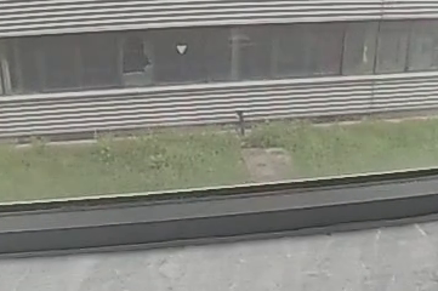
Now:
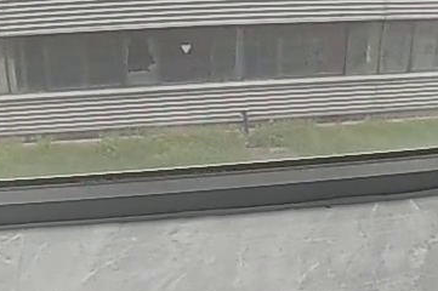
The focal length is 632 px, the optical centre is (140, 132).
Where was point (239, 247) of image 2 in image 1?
[232, 282]
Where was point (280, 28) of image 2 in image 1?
[276, 42]
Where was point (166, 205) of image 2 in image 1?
[153, 234]
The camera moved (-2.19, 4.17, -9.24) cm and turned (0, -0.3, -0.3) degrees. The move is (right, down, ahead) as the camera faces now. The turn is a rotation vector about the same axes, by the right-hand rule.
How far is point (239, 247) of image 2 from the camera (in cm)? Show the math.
In image 1: (232, 282)
Lens distortion: small
Without the rotation = (232, 282) rotated by (0, 0.3, 0.3) degrees = (235, 283)
Parallax in y = 283 − 247 = 36 px
Pixels from centre = 283 − 132 = 151 px
Depth = (focal length × move down − pixels from centre × move ahead) / parallax = (632 × 4.17 − 151 × (-9.24)) / 36 = (2635.44 − (-1395.24)) / 36 = 4030.68 / 36 = 112.0 cm
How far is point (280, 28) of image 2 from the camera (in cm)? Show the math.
In image 1: (276, 42)
Lens distortion: small
Without the rotation = (276, 42) rotated by (0, 0.3, 0.3) degrees = (280, 43)
Parallax in y = 43 − 28 = 15 px
Pixels from centre = 43 − 132 = -89 px
Depth = (focal length × move down − pixels from centre × move ahead) / parallax = (632 × 4.17 − (-89) × (-9.24)) / 15 = (2635.44 − 822.36) / 15 = 1813.08 / 15 = 120.9 cm
